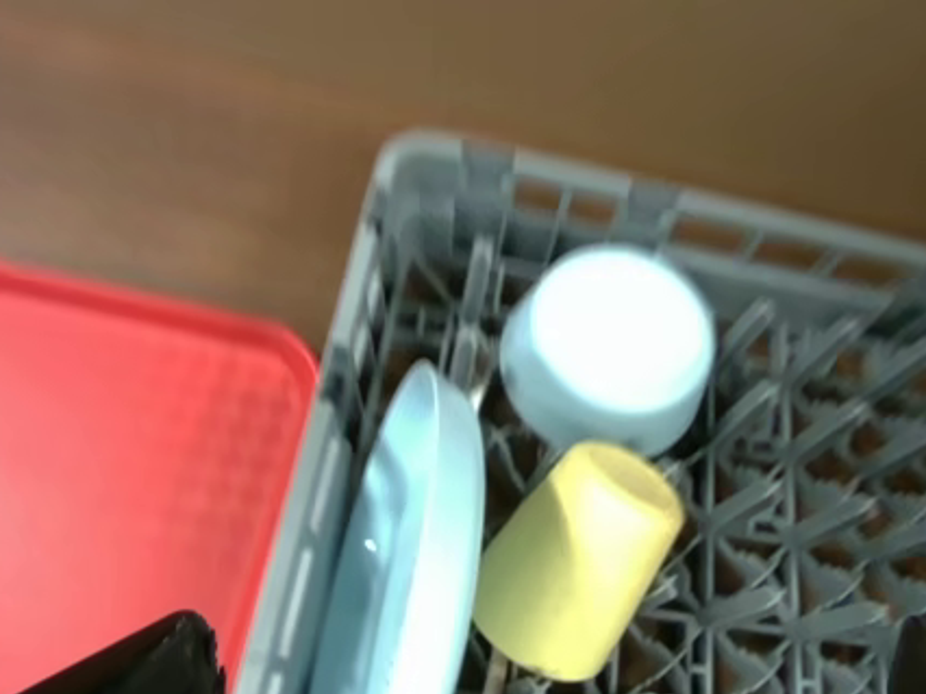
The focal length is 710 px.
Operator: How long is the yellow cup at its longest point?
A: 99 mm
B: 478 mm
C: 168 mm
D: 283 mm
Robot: A
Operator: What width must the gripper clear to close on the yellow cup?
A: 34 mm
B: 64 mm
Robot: B
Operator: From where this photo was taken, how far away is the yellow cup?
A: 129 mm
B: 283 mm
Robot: B
